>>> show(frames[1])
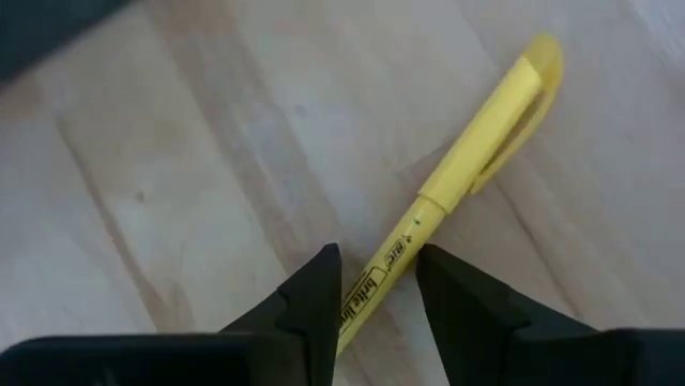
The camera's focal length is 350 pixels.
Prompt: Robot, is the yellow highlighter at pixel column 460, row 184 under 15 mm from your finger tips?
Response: nope

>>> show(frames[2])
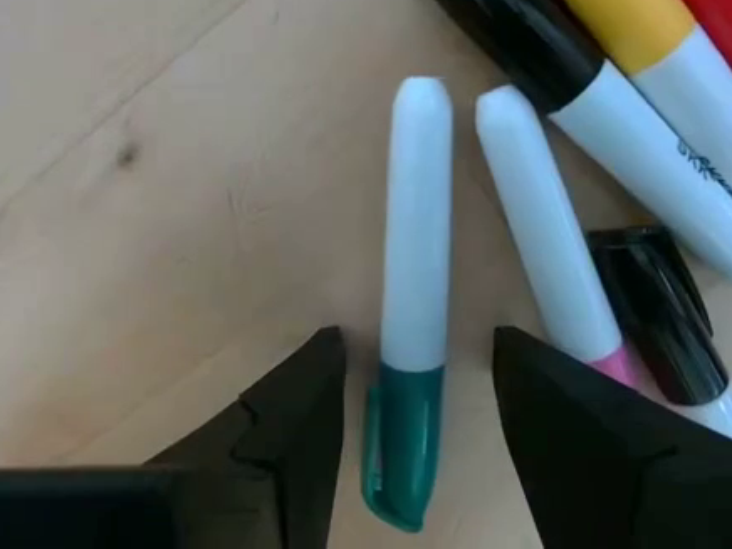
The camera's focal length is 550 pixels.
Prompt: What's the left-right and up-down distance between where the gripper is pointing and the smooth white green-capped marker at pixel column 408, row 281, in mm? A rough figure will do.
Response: 3 mm to the left / 20 mm up

